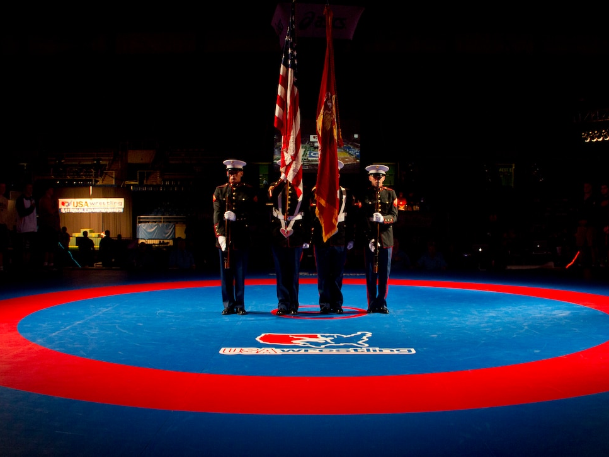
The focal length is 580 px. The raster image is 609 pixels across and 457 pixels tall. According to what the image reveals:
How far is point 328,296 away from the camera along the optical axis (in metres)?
8.68

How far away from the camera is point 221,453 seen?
3.15 metres

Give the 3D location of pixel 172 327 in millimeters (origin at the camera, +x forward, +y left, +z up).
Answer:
(7313, 1647, -1237)

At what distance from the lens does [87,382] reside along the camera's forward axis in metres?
4.65

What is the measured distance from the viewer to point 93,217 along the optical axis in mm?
25896

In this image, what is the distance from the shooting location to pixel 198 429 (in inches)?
139

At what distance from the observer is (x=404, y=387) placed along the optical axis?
444cm

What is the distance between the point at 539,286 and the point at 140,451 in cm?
1102

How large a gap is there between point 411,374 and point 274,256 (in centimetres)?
420

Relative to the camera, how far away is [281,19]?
1895 cm

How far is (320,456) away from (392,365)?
2.18 m

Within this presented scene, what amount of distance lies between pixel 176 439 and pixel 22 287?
10.1 meters

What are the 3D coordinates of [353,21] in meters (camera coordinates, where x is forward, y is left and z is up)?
(19.51, -1.64, 6.92)

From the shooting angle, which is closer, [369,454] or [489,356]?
[369,454]

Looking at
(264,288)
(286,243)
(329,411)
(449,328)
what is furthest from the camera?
(264,288)

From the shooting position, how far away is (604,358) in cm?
544

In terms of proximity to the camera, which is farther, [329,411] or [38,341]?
[38,341]

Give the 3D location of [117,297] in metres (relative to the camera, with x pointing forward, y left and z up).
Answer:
(10.53, 3.37, -1.24)

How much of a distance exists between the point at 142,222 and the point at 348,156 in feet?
30.8

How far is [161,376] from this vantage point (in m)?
4.84

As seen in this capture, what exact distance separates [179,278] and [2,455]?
11259 millimetres

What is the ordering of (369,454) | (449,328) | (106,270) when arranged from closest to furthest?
(369,454) → (449,328) → (106,270)

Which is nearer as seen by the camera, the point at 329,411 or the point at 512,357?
the point at 329,411
